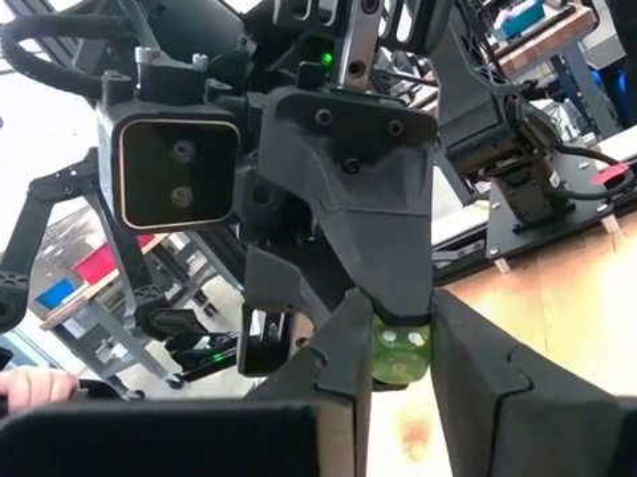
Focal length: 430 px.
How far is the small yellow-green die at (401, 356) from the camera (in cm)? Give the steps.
True size ≈ 1.3 cm
Edge pixels: (401, 326), (401, 384)
Apparent size = 384 - 326 = 58 px
Distance = focal length × true size / apparent size = 430 × 1.3 / 58 = 9.6 cm
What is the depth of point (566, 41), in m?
1.417
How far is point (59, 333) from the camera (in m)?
3.380
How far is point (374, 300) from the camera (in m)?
0.102
